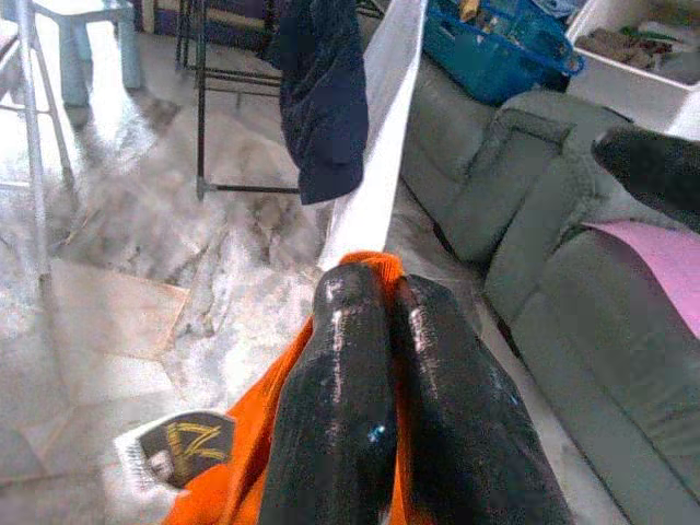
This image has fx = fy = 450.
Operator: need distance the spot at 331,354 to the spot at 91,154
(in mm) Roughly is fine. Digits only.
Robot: 1435
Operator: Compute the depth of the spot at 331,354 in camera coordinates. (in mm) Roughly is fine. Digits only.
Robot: 64
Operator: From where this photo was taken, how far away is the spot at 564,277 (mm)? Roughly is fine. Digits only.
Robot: 947
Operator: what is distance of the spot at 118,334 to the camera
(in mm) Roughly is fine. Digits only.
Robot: 905
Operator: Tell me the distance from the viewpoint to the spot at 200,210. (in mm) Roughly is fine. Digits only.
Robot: 1218
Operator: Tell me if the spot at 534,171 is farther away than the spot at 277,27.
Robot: yes
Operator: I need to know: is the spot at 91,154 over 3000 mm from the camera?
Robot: no
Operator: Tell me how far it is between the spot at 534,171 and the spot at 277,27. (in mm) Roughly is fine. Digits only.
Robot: 684
